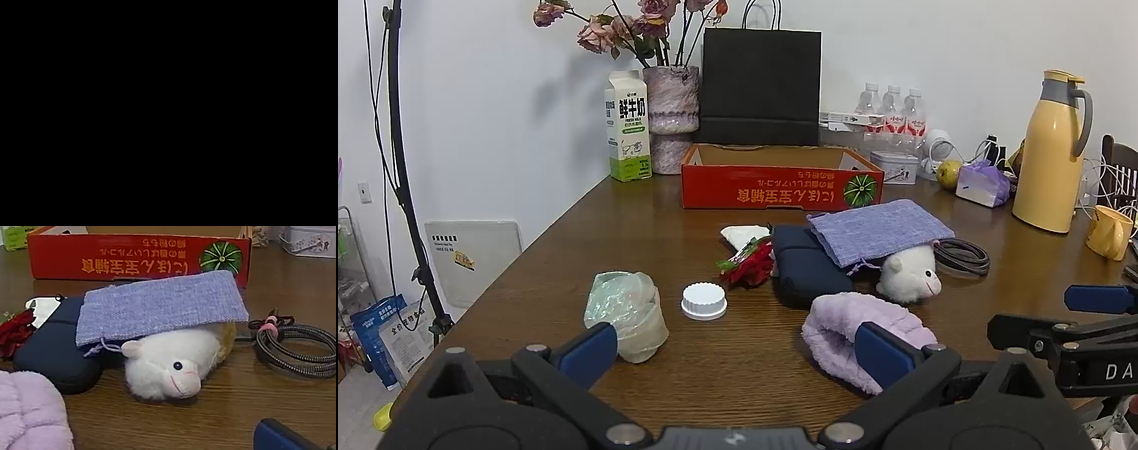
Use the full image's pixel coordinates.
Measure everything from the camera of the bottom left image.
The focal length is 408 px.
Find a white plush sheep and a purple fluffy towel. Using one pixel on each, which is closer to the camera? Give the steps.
White plush sheep: at (166, 366), depth ≈ 29.8 cm
Purple fluffy towel: at (27, 428), depth ≈ 22.5 cm
Comparison: 22.5 < 29.8
Answer: purple fluffy towel
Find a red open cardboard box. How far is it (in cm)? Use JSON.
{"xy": [139, 258], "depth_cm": 56.1}
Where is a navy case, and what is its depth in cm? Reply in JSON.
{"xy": [57, 352], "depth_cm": 33.7}
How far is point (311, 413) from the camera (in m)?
0.29
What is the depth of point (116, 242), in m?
0.56
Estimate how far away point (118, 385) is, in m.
0.34
